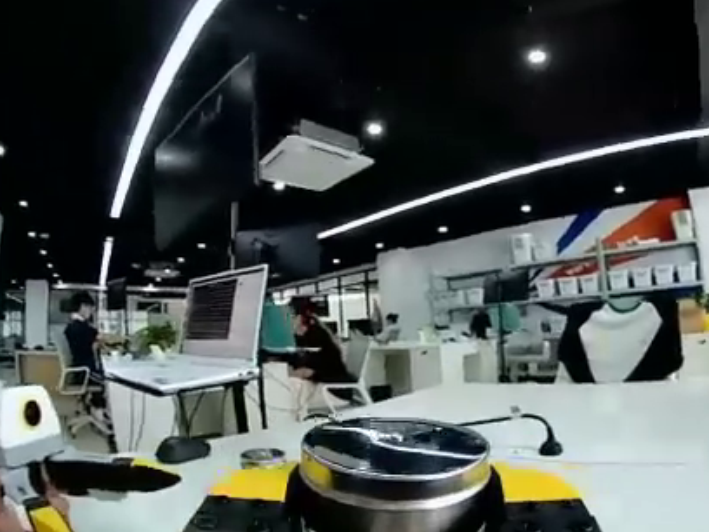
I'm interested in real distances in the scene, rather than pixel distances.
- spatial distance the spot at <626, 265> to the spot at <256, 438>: 496 cm
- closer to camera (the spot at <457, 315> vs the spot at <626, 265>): The spot at <626, 265>
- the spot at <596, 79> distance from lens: 241 cm
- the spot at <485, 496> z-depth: 8 cm
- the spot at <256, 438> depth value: 63 cm
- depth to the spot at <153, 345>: 281 cm
